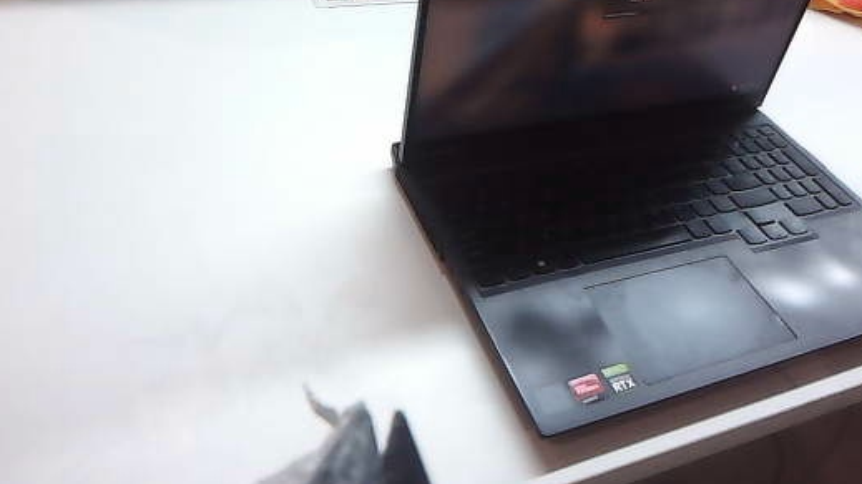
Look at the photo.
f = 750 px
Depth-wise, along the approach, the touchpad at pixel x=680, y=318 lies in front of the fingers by 31 cm.
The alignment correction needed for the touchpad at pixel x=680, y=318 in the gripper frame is 16 cm right and 26 cm down.
